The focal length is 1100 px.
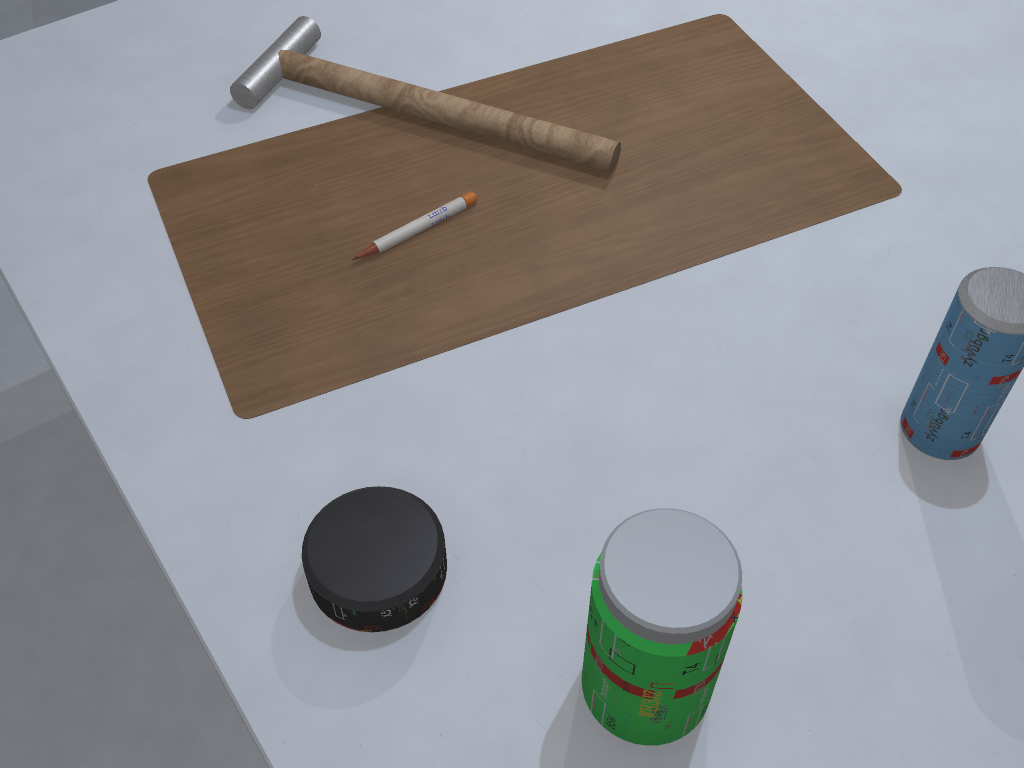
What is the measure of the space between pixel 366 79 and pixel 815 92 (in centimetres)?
39.6

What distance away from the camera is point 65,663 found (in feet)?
4.311

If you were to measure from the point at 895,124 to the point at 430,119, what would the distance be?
1.313 feet

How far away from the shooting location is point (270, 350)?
31.07 inches

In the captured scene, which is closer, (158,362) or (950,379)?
(950,379)

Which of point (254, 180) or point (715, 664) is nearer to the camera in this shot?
point (715, 664)

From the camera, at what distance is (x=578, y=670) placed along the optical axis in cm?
63.7

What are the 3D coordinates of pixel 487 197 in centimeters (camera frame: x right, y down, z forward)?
(-2.0, -15.1, 89.0)

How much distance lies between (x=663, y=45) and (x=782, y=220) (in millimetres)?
248

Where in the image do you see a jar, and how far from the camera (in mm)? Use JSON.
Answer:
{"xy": [659, 624], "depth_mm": 503}

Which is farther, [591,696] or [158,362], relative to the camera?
[158,362]

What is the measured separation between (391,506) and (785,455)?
26.4cm

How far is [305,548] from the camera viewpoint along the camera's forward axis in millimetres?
650

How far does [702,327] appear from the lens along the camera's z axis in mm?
802

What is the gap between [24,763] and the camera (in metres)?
1.239

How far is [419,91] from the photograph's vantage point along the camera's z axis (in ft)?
3.072

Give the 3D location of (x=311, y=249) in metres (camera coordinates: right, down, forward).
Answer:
(-0.156, -0.104, 0.854)

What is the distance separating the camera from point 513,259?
0.846m

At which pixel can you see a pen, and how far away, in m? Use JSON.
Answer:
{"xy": [419, 225], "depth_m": 0.857}
